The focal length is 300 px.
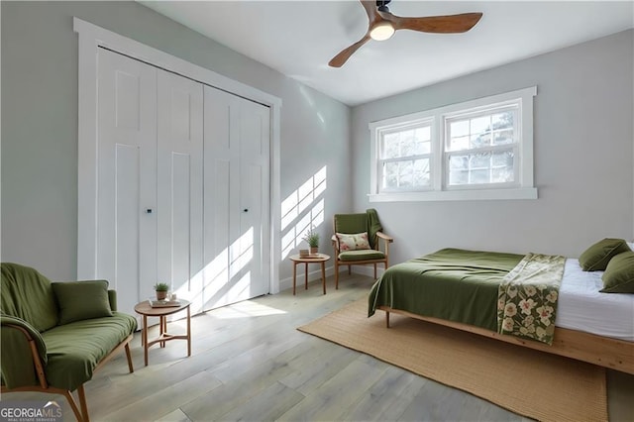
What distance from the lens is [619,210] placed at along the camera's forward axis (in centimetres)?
287

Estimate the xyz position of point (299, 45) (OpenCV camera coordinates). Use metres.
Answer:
(-0.17, -1.66, 3.05)

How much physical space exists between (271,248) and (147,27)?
7.94 feet

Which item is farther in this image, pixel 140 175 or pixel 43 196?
pixel 140 175

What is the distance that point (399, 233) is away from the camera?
432 centimetres

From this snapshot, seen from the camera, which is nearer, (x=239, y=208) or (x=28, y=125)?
(x=28, y=125)

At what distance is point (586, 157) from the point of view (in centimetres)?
302

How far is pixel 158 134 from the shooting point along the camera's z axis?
8.52ft

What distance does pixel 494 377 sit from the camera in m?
1.83

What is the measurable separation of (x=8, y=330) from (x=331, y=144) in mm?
3834

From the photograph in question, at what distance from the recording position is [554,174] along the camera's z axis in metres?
3.20

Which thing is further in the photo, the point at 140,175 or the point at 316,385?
the point at 140,175

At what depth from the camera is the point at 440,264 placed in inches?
106

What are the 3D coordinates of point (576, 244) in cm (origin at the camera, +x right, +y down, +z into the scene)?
(263, 34, 309)

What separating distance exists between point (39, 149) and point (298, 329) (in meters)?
2.25

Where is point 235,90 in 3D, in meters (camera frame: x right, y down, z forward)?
(-0.85, -1.25, 3.17)

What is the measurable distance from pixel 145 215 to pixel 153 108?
90cm

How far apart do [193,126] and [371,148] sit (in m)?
2.66

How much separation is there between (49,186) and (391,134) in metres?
3.94

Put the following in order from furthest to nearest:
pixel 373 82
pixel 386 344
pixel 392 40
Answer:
pixel 373 82
pixel 392 40
pixel 386 344

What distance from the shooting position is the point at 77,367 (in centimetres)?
131

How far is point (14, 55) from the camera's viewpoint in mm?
1898

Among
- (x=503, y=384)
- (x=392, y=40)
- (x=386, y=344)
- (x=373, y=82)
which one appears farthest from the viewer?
(x=373, y=82)
